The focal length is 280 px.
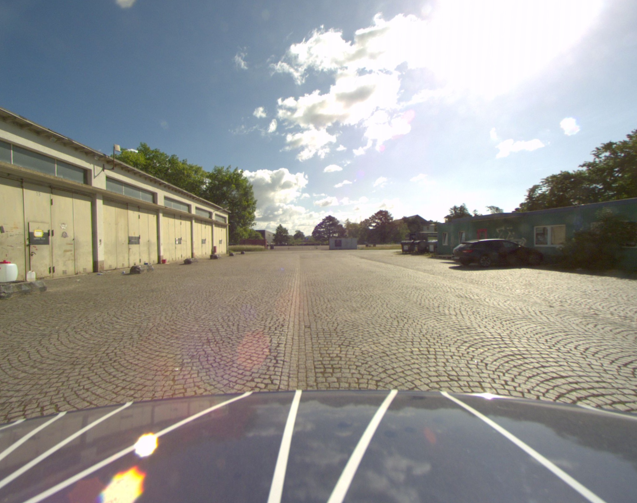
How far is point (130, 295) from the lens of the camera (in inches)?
315

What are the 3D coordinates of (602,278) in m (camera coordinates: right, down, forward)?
(10.80, 1.02, 11.70)

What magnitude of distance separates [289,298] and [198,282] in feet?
15.3

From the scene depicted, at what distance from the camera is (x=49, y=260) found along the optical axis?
33.5 feet

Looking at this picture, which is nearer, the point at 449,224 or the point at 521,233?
the point at 521,233

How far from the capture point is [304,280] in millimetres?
12149

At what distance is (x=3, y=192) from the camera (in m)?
8.48

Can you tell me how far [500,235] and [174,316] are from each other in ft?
67.6

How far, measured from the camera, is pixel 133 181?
1539 centimetres

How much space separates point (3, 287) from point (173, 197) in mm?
14972

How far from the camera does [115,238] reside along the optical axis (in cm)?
1406

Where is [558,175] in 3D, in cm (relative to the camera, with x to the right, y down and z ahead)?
(3011, -964, 3810)

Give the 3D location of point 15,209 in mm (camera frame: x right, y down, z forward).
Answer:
(-10348, -1405, 8861)

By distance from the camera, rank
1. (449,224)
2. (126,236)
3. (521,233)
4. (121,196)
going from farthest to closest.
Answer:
(449,224) > (521,233) > (126,236) > (121,196)

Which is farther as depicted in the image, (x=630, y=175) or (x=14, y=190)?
(x=630, y=175)

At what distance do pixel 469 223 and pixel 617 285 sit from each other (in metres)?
13.3

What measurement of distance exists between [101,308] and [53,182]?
733 centimetres

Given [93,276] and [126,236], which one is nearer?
[93,276]

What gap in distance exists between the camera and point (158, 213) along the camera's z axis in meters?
18.4

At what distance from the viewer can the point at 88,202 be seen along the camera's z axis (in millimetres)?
12200

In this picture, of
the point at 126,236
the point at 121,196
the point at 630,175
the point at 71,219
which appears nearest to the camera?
the point at 71,219

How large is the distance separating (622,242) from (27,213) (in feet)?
76.4

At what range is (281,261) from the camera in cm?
2404
